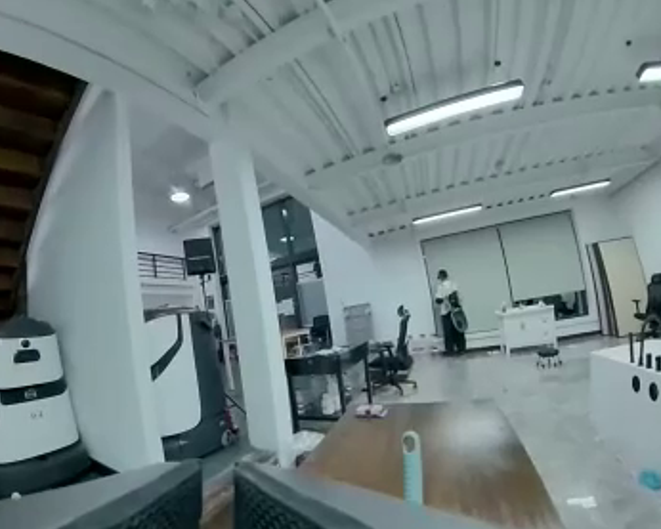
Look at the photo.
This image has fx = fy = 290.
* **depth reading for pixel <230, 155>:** 2.0 metres.
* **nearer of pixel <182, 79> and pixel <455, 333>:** Pixel <182, 79>.
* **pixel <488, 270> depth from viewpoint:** 5.4 metres.
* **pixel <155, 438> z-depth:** 1.0 metres.
